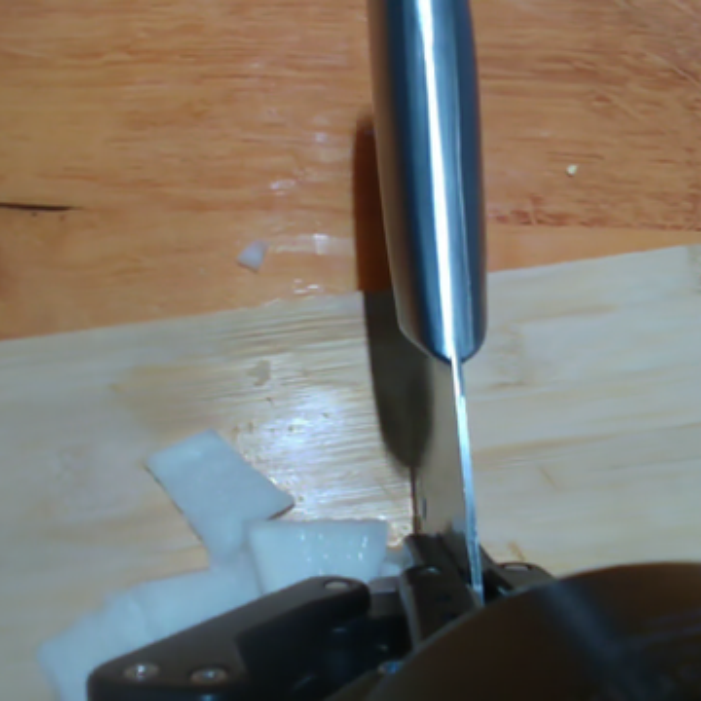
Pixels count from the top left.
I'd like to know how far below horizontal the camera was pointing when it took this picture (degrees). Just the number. 76
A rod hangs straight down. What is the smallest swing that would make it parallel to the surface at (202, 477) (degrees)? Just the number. 84
